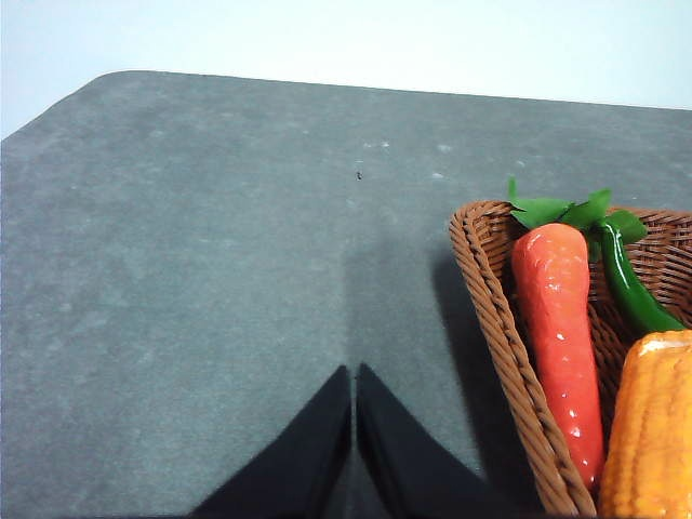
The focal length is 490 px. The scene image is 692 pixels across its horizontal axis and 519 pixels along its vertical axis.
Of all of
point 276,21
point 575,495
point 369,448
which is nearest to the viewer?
point 369,448

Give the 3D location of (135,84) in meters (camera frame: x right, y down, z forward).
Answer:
(-0.296, -0.230, 0.653)

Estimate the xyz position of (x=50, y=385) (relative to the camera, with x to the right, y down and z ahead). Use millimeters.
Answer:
(-160, 65, 255)

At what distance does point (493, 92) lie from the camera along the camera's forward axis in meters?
0.728

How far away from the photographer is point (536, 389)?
19.4 centimetres

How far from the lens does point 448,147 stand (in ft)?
1.820

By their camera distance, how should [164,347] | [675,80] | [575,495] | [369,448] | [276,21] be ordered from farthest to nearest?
1. [675,80]
2. [276,21]
3. [164,347]
4. [575,495]
5. [369,448]

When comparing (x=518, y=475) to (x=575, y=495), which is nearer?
(x=575, y=495)

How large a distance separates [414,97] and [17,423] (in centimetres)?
60.4

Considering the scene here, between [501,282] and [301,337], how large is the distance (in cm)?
13.1

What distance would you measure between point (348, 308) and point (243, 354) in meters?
0.074

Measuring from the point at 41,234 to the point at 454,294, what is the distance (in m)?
0.302

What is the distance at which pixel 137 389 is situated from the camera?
0.843 feet

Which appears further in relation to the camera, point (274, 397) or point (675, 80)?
point (675, 80)

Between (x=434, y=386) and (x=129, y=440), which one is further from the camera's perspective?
(x=434, y=386)

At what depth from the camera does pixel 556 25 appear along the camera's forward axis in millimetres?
676

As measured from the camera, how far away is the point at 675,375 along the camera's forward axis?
8.32 inches

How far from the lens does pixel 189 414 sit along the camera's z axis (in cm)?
24.7

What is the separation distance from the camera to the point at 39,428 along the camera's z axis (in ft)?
0.767

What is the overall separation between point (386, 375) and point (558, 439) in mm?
115

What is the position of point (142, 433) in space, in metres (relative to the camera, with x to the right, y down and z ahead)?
(-0.104, 0.084, 0.237)

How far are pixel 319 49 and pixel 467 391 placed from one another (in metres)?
0.565

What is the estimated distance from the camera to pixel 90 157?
0.464 metres
